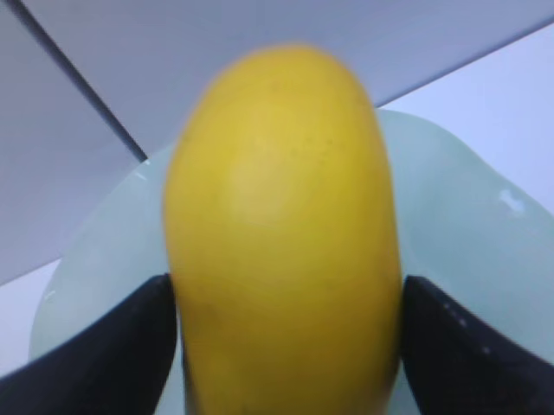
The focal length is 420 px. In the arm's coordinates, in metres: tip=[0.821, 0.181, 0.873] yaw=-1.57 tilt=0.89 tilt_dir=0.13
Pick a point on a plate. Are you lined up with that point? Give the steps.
Plate: at (473, 233)
Going straight down, the gripper lands at: (285, 304)
Error right in the picture ≈ 0.070 m
Error up in the picture ≈ 0.040 m
Picture right, in the arm's axes = (cos(yaw), sin(yaw)) = (cos(-1.57), sin(-1.57)) = (0.001, -1.000)
Picture up, in the arm's axes = (-sin(yaw), cos(yaw)) = (1.000, 0.001)
Move = error right × picture right + error up × picture up = 0.070 × (0.001, -1.000) + 0.040 × (1.000, 0.001) = (0.040, -0.070) m
Target = tip + move = (0.821, 0.181) + (0.040, -0.070) = (0.861, 0.111) m
Length of the move = √(0.040² + (-0.070)²) = 0.081 m
Lined up (within 0.02 m)? 0.081 ≥ 0.02, so no
